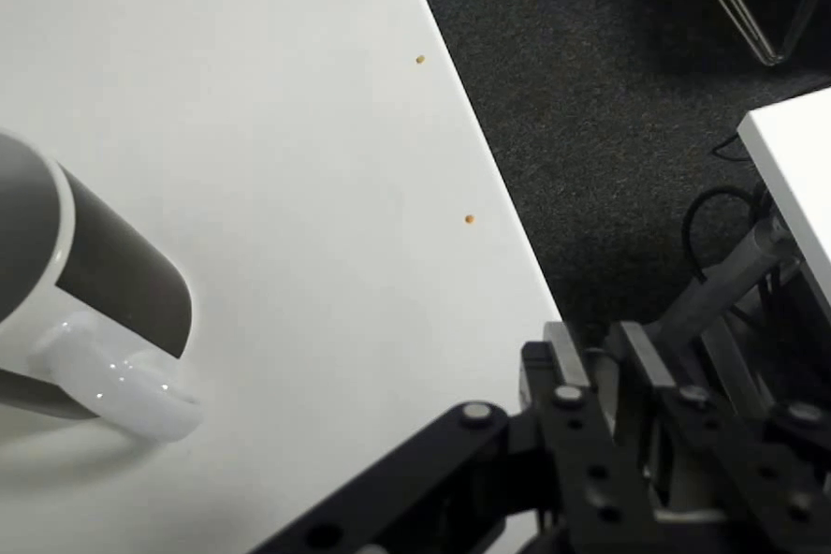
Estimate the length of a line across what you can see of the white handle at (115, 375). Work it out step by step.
Actual size ≈ 6.7 cm
Opposite edges: (44, 338), (201, 420)
Size in pixels = √((201 − 44)² + (420 − 338)²) = 177 px
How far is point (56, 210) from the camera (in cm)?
26.7
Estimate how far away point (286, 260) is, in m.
0.324
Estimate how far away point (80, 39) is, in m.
0.375
